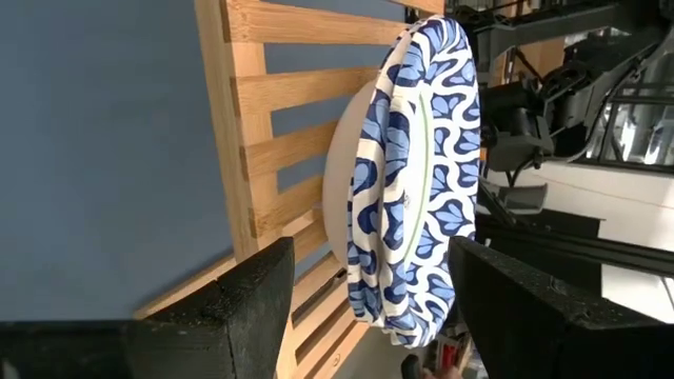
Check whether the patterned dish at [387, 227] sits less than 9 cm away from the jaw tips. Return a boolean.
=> true
